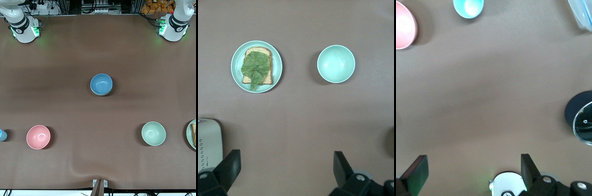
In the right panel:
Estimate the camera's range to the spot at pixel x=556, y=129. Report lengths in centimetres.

Somewhere near 62.1 centimetres.

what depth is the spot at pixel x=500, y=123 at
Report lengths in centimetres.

Looks like 61.9 centimetres.

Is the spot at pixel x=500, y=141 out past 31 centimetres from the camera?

Yes.

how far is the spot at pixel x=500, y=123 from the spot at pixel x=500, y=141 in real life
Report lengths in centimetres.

The distance is about 8.1 centimetres.

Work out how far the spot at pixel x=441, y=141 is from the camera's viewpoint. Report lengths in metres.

About 0.658 metres.

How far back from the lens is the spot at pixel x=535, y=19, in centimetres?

About 48.2 centimetres.

